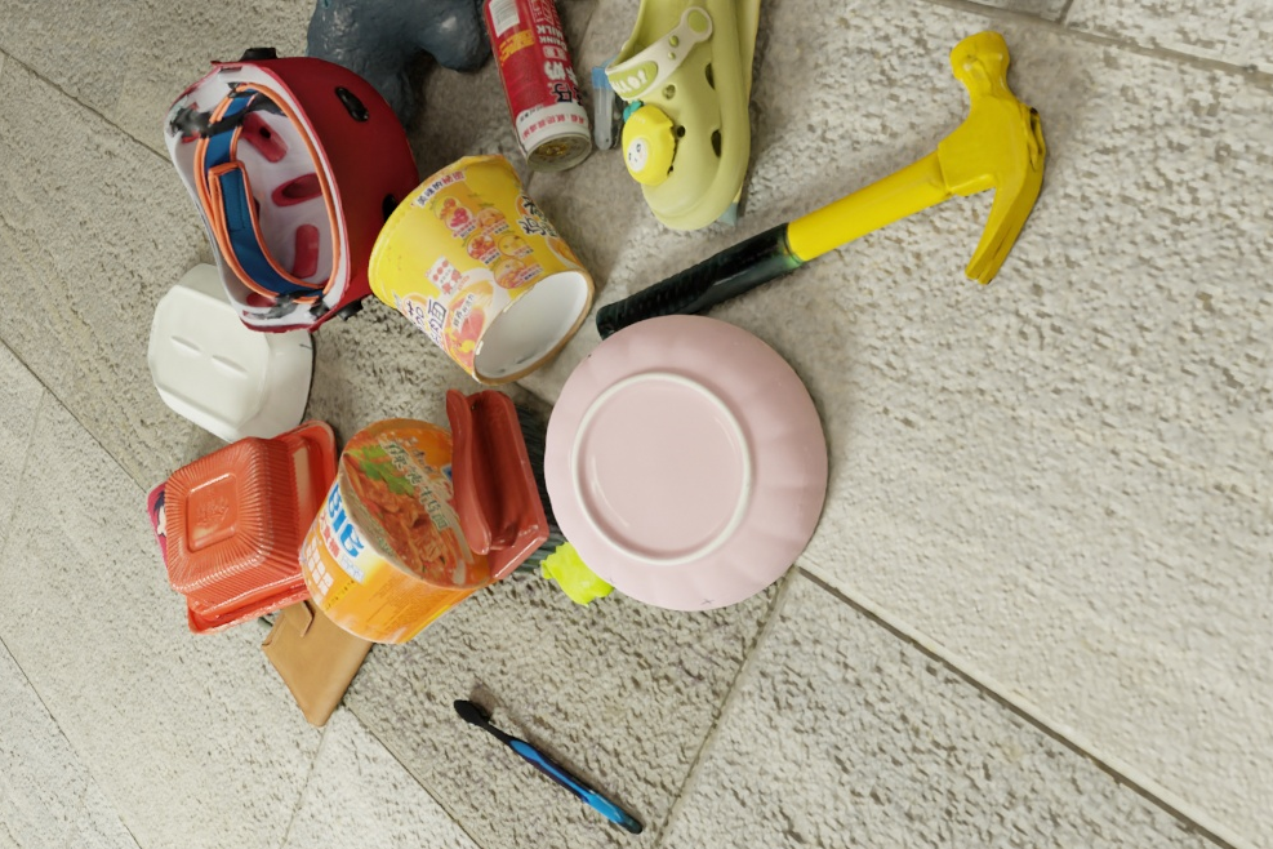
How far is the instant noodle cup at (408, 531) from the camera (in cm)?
89.2
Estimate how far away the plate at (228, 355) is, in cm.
116.2
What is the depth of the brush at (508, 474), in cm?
85.2
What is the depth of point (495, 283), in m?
0.788
